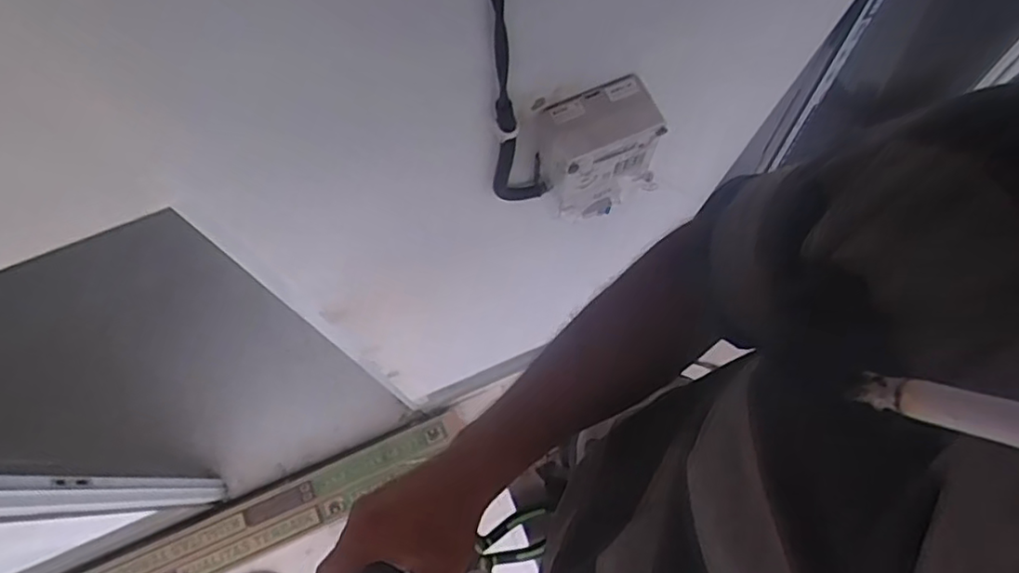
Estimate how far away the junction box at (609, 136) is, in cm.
84.1
